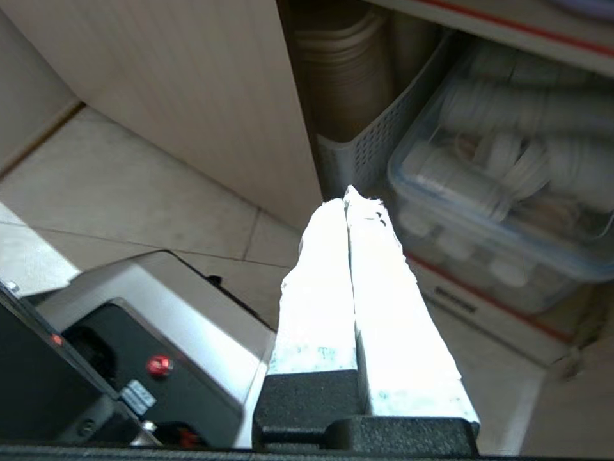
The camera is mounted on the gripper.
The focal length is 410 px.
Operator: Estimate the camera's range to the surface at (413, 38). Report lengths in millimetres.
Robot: 639 millimetres
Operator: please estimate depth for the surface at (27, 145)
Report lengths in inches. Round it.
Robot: 44 inches
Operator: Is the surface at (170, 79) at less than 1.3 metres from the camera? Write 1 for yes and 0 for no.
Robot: 1
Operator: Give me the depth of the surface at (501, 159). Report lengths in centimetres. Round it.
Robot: 55 centimetres
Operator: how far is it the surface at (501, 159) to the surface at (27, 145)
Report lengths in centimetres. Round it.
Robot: 117 centimetres
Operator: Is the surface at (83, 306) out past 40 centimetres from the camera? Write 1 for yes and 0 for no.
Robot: 1
